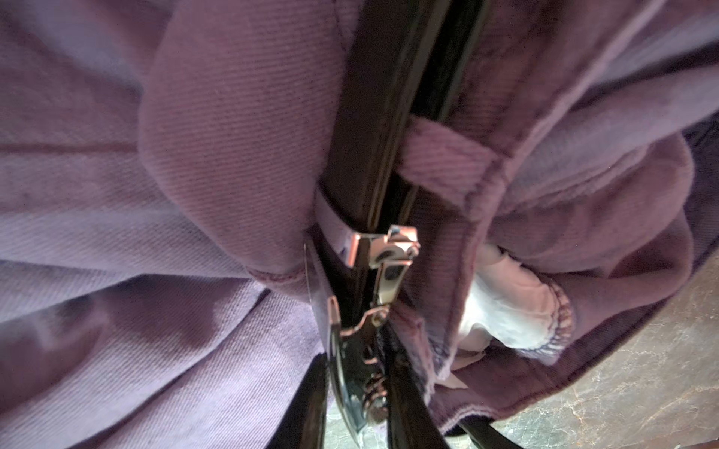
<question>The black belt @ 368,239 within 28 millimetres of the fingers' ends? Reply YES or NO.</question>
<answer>NO</answer>
